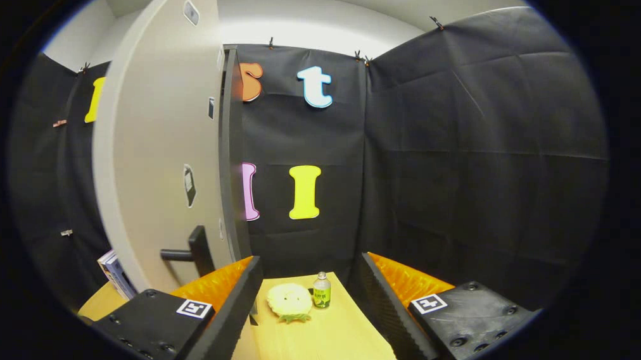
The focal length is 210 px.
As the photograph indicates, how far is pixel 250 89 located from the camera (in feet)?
2.761

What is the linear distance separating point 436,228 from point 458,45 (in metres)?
0.793

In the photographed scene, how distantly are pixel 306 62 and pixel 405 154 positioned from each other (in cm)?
70.8

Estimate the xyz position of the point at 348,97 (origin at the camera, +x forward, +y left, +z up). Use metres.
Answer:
(0.988, -0.146, 0.485)

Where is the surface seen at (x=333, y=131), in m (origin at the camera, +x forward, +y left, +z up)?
(0.996, -0.065, 0.271)

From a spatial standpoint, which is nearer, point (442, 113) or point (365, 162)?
point (442, 113)

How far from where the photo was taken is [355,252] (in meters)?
1.148

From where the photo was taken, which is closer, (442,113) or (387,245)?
(442,113)

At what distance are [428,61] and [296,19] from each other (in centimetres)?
79.5

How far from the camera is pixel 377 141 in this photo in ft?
3.308

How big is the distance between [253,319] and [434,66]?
49.47 inches

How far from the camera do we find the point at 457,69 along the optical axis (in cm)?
50.9

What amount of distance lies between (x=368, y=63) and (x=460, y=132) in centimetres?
73.4

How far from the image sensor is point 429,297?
0.072 metres

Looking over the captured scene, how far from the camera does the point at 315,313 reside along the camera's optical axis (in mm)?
598

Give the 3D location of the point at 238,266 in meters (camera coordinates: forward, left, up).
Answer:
(0.125, 0.056, -0.070)

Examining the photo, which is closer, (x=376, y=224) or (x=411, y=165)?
(x=411, y=165)

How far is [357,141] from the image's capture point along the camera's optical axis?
3.411 feet

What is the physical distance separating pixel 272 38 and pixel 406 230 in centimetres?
127.1

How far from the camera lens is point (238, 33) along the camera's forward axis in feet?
2.506

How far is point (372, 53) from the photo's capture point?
0.996m
